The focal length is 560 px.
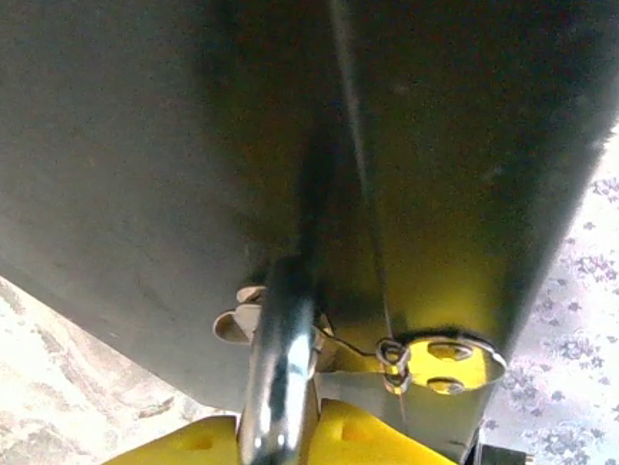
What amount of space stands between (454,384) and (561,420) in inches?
27.41

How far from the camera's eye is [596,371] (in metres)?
0.703

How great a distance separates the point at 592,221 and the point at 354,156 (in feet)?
2.687

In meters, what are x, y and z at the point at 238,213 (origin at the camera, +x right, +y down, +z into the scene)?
(-0.008, -0.002, 0.060)

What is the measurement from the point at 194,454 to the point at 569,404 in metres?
0.722

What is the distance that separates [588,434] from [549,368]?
0.269ft

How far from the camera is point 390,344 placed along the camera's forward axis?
0.078 m

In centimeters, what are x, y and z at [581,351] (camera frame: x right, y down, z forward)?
(33.2, 14.6, 71.6)

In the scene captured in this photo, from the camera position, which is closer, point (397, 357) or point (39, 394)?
point (397, 357)

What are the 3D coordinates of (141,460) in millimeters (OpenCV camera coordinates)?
(-22, 30, 72)

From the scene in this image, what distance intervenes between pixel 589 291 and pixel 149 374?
68.4 centimetres

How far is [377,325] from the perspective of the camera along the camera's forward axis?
75 mm

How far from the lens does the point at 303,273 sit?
0.066m

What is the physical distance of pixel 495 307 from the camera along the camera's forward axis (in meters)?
0.065

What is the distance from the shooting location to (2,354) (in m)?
0.130

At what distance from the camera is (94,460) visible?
17.5cm

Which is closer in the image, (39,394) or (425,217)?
(425,217)

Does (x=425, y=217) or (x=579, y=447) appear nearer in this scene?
(x=425, y=217)

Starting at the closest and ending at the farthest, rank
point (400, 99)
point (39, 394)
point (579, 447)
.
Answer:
point (400, 99) → point (39, 394) → point (579, 447)

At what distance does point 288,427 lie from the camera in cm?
5.7

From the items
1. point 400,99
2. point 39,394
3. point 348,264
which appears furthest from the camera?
point 39,394

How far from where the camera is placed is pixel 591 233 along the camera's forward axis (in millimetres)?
773

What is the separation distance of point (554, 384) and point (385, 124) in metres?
0.747
